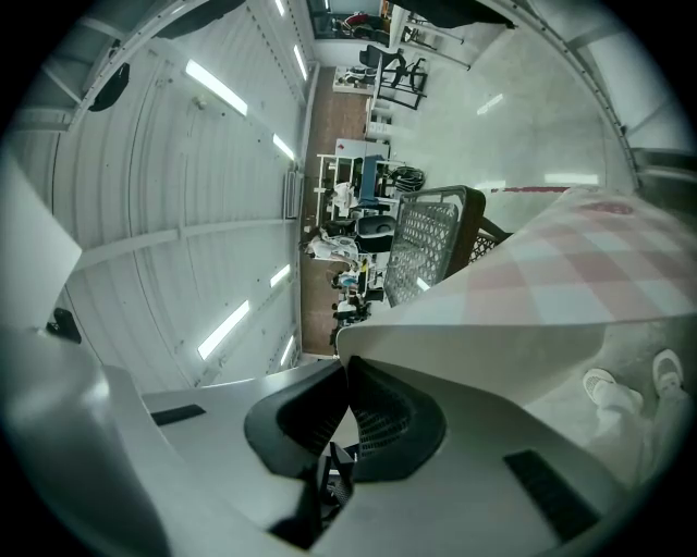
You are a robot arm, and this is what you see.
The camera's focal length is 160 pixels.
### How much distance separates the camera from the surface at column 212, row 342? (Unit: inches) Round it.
Around 65in

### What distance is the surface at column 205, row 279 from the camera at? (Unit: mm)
Around 2002mm

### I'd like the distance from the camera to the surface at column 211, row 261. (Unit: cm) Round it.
Around 215cm

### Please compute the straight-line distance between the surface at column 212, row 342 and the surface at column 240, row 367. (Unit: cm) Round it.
Around 173cm

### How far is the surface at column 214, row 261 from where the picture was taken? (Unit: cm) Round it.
Around 220cm

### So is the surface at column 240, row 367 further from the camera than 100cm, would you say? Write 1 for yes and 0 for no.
1

